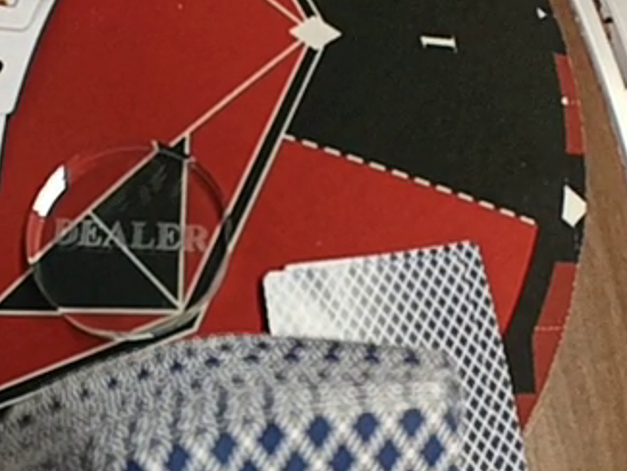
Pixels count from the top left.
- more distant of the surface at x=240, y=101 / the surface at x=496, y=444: The surface at x=240, y=101
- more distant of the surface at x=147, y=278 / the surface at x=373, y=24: The surface at x=373, y=24
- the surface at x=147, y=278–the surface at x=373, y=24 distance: 12.3 centimeters
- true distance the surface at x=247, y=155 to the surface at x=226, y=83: 2.8 centimeters
